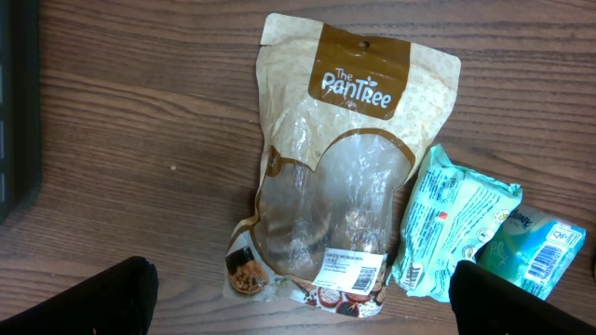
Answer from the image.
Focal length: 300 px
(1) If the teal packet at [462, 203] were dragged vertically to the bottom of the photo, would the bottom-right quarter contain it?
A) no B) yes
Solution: B
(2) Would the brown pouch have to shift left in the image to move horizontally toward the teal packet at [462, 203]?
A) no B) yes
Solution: A
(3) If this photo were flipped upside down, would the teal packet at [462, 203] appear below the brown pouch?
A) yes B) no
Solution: B
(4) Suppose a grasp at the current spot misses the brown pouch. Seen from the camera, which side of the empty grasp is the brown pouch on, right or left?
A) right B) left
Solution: A
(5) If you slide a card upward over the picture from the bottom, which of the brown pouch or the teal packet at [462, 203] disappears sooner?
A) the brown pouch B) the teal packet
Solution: B
